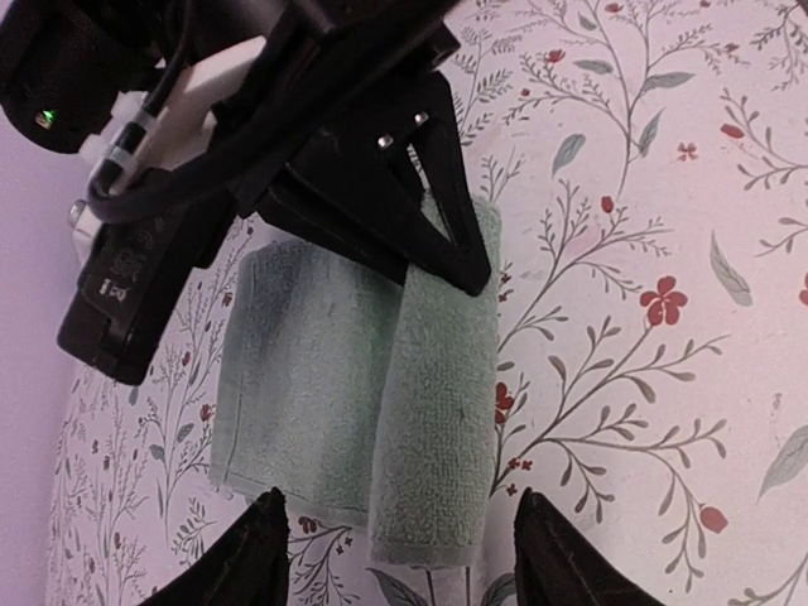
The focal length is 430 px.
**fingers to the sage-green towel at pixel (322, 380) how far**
Approximately 0.104 m.

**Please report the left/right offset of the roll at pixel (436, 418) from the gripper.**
Right by 0.010 m.

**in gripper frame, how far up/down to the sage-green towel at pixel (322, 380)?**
Down by 0.029 m.

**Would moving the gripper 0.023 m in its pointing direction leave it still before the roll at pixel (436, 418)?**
Yep.

